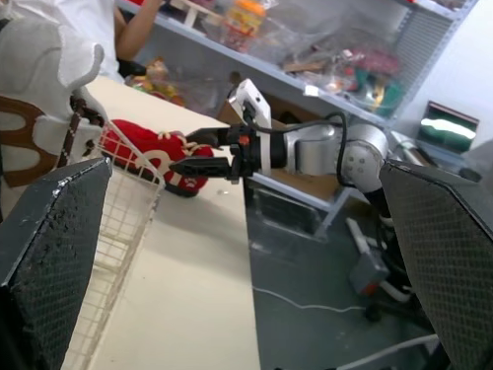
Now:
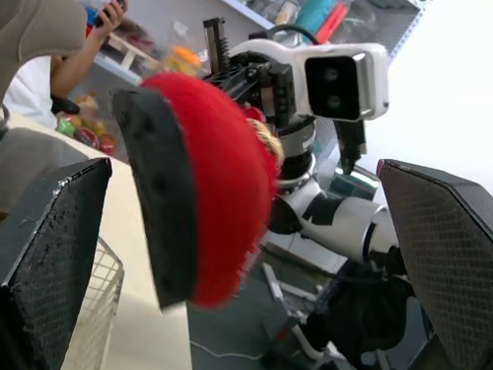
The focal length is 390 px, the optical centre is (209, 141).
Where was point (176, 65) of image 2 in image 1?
[240, 16]
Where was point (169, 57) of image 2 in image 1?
[231, 10]
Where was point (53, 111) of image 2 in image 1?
[121, 73]
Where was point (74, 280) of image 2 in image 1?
on the gripper
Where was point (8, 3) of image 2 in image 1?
out of view
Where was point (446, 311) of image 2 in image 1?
on the gripper
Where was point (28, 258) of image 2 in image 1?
on the gripper
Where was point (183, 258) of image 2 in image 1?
moved
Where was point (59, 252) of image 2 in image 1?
on the gripper
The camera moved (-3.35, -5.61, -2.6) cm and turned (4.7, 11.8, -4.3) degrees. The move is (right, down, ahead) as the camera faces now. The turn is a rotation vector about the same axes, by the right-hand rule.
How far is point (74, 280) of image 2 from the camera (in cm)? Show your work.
In image 1: it moves with the camera, so can't triangulate
Estimated depth: about 7.8 cm
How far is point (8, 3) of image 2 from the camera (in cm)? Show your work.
In image 1: out of view, so can't triangulate
Estimated depth: about 18.7 cm
